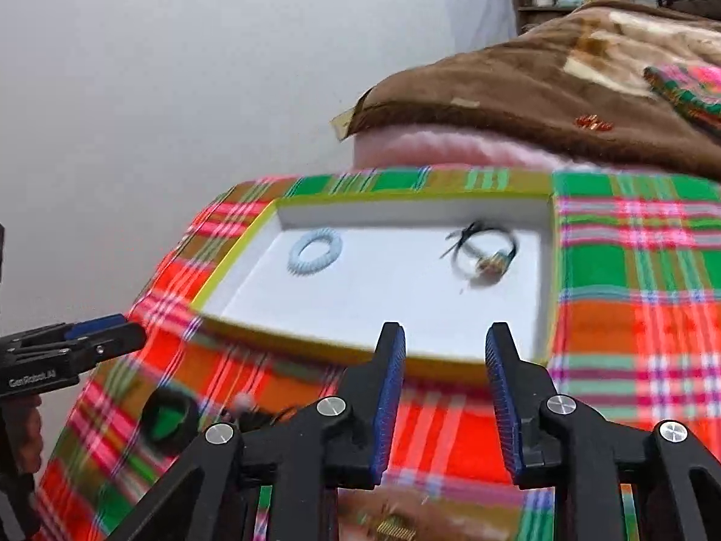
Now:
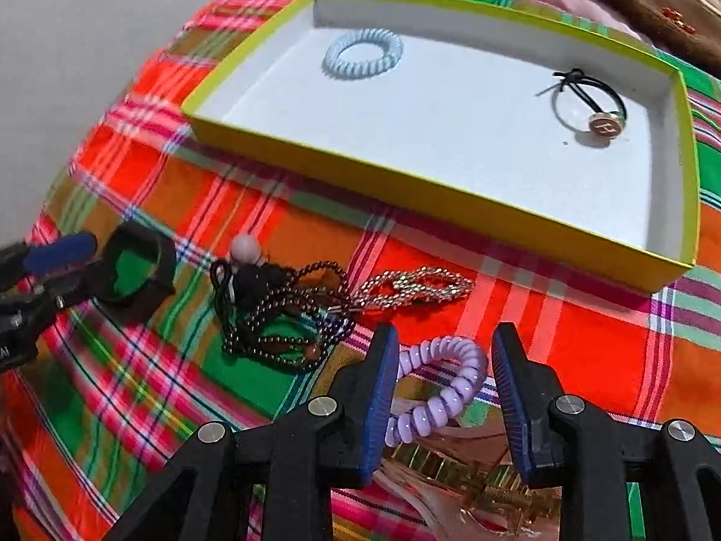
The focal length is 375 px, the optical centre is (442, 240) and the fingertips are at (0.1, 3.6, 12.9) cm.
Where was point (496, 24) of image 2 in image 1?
[410, 205]
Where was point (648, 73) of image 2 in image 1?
[531, 204]
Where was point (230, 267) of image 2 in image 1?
[233, 414]
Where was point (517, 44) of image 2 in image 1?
[426, 217]
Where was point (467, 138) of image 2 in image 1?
[388, 306]
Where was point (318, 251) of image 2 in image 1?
[292, 400]
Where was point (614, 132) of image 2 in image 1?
[500, 270]
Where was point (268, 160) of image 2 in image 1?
[257, 341]
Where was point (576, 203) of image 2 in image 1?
[468, 338]
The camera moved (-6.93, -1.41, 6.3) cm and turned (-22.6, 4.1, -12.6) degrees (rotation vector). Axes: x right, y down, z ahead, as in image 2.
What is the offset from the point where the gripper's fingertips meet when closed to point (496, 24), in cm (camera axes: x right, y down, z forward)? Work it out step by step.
Match in image 1: (410, 205)
Lens distortion: too large to triangulate
Depth by eye ≈ 22.2 cm
Right of the camera ≈ 3.7 cm
Down from the camera ≈ -14.6 cm
Offset = (right, down, depth) - fingertips = (3.7, -14.6, 22.2) - (0.1, 3.6, 12.9) = (3.6, -18.2, 9.3) cm
If I closed now, would that point be between the fingertips? no
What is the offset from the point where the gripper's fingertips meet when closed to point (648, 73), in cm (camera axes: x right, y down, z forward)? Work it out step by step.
Match in image 1: (531, 204)
Lens distortion: too large to triangulate
Depth by eye ≈ 20.2 cm
Right of the camera ≈ 13.6 cm
Down from the camera ≈ -11.0 cm
Offset = (right, down, depth) - fingertips = (13.6, -11.0, 20.2) - (0.1, 3.6, 12.9) = (13.5, -14.6, 7.3) cm
If I closed now, would that point be between the fingertips? no
